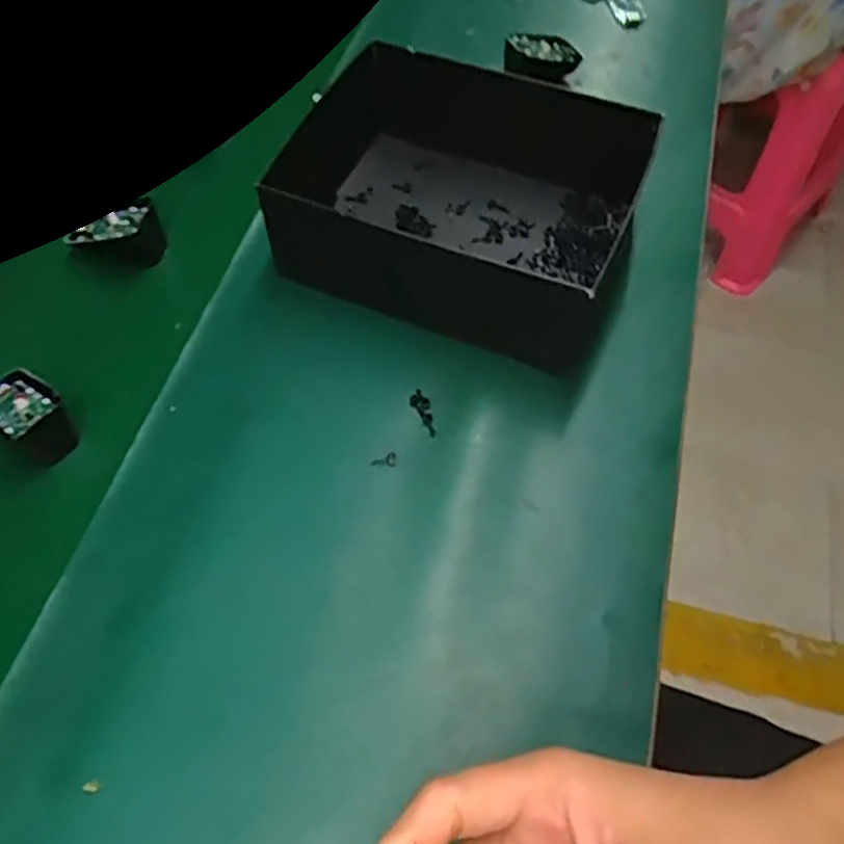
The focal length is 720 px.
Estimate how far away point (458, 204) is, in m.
0.496
